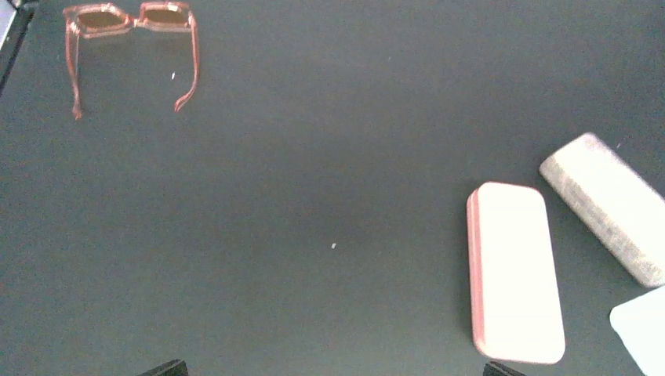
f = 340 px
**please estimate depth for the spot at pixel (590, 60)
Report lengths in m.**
The spot at pixel (590, 60) is at a depth of 0.485 m.

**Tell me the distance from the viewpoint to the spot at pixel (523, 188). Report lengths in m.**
The camera depth at the spot at pixel (523, 188) is 0.349 m.

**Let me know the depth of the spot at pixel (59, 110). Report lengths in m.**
The camera depth at the spot at pixel (59, 110) is 0.387 m.

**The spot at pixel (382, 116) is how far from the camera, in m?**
In this image, the depth of the spot at pixel (382, 116) is roughly 0.415 m.

